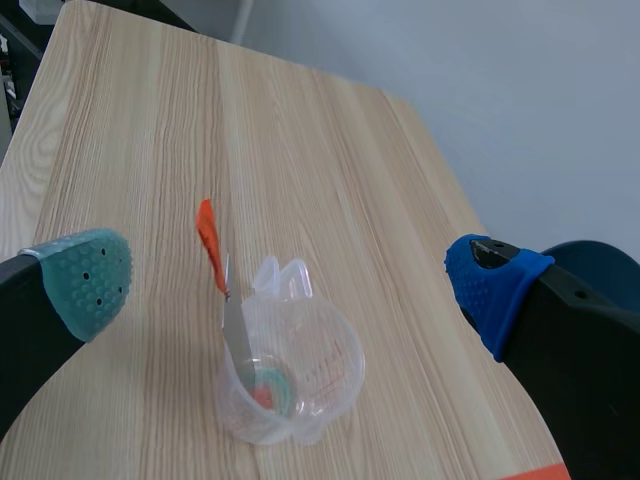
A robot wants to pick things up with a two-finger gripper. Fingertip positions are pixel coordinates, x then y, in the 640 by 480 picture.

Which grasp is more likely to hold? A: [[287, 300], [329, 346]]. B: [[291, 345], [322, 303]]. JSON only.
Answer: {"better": "B", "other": "too_narrow"}

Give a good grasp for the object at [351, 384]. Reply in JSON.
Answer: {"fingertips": [[298, 400], [331, 440]]}

